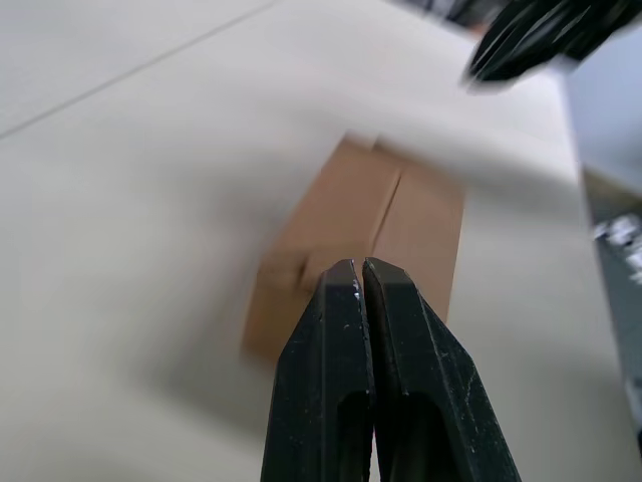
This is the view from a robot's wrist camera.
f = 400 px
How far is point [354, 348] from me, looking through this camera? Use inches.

2.4

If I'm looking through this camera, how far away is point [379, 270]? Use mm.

82

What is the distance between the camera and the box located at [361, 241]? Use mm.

129

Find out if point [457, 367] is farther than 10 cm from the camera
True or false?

False.

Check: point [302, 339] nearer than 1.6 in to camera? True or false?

False.

